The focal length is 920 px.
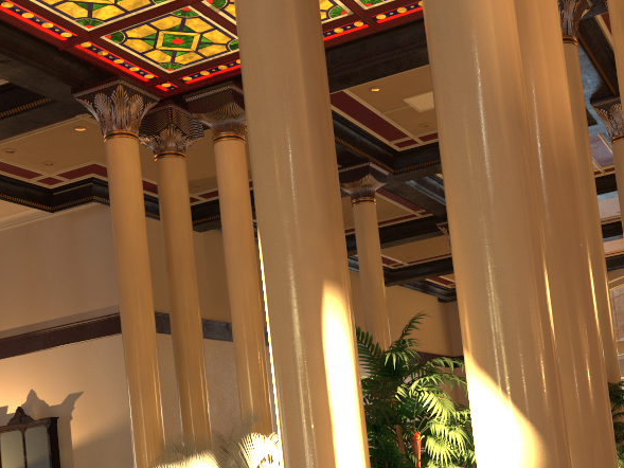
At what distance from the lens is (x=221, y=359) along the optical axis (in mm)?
16547

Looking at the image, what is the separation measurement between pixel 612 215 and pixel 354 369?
17.2 m

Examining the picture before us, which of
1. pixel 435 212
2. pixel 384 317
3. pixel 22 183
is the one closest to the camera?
pixel 384 317

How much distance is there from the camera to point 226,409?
16.3 m

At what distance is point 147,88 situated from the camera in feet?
38.0

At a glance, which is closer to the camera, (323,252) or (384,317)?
(323,252)

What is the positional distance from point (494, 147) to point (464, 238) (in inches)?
13.5

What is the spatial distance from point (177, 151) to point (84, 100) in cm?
117

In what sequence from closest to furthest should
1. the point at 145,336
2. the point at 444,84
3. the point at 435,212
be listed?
1. the point at 444,84
2. the point at 145,336
3. the point at 435,212

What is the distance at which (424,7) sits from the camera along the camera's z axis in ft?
12.1

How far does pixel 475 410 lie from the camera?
3.26 metres

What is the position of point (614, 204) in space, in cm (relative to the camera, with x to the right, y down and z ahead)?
(626, -67, 1880)

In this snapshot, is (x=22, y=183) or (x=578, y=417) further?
(x=22, y=183)

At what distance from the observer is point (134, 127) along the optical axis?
10.9m

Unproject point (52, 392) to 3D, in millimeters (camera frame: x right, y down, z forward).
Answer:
(-4091, 2580, 15464)

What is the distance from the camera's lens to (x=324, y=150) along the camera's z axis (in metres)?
3.86

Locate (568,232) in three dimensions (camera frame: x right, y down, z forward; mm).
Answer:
(1135, -18, 4043)

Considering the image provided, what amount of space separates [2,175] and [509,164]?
1191 cm

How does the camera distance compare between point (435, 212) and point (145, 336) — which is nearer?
point (145, 336)

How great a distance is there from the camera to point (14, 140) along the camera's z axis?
12.9 metres

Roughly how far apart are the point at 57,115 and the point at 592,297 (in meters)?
8.74

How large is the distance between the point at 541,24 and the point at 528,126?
39.3 inches

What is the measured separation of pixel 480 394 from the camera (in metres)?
3.23
